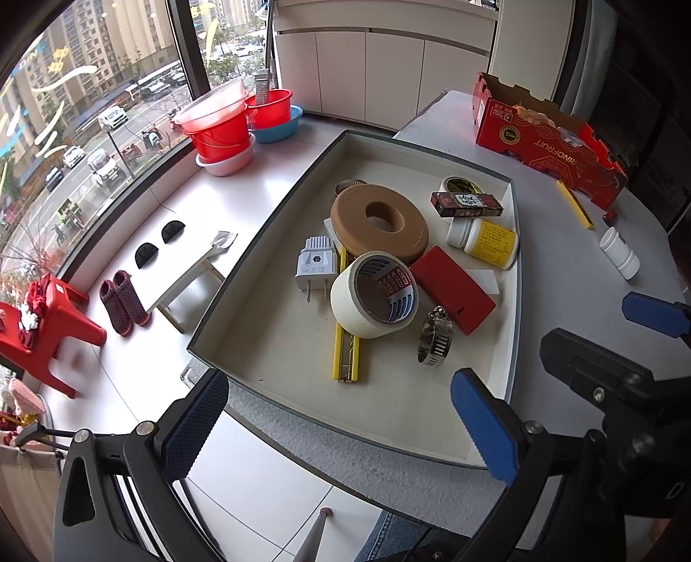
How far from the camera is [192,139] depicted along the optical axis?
940 millimetres

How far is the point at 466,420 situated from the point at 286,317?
143mm

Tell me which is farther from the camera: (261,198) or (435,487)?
(261,198)

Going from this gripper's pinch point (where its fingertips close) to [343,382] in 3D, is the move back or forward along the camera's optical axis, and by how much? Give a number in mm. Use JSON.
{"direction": "forward", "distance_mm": 41}

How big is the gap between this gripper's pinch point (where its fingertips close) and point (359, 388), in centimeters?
5.0

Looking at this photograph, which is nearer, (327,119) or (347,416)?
(347,416)

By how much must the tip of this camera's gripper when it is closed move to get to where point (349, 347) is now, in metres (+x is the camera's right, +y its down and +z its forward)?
(0.007, 0.000, 0.045)

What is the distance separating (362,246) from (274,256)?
8.1 cm

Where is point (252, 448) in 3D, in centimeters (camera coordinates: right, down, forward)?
(-24.0, 42.5, 62.4)

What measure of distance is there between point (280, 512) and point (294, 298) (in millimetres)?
691

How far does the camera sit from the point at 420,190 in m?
0.26

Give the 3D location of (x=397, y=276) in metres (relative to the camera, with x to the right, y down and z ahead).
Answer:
(0.040, -0.013, 0.178)

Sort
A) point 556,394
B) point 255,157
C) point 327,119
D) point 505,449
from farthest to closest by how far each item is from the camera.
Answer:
point 327,119, point 255,157, point 556,394, point 505,449

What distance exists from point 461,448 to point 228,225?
3.476 feet

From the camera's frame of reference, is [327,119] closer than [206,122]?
No

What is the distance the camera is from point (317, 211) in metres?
0.24

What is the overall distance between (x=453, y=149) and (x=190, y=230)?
2.458 ft

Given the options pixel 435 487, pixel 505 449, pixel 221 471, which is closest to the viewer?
pixel 505 449

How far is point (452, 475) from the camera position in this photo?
0.14 meters

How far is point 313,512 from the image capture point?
535 mm

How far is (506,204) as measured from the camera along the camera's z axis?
236 mm

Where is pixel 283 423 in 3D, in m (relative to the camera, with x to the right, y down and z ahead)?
(-0.038, 0.087, 0.162)

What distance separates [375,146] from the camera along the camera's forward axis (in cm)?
27.2

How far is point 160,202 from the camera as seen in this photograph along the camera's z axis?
1.10 metres

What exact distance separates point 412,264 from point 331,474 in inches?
6.33

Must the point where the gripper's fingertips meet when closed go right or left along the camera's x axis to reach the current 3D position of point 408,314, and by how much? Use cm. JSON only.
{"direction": "right", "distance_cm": 4.3}

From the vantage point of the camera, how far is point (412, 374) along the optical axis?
173mm
